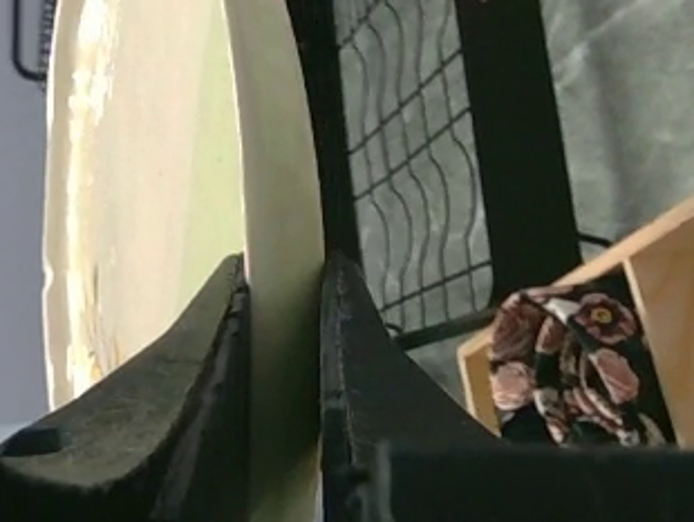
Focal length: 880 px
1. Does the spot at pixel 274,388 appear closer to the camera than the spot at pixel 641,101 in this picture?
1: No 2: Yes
2
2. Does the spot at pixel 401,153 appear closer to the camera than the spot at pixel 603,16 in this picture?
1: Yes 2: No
2
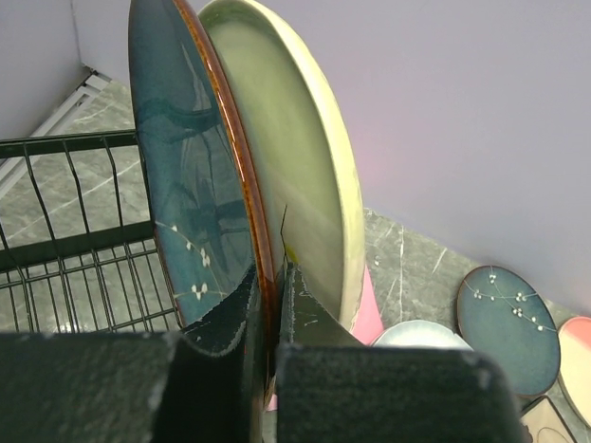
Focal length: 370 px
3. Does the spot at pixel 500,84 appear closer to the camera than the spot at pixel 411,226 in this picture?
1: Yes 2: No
1
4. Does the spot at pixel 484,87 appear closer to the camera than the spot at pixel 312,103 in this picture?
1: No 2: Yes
1
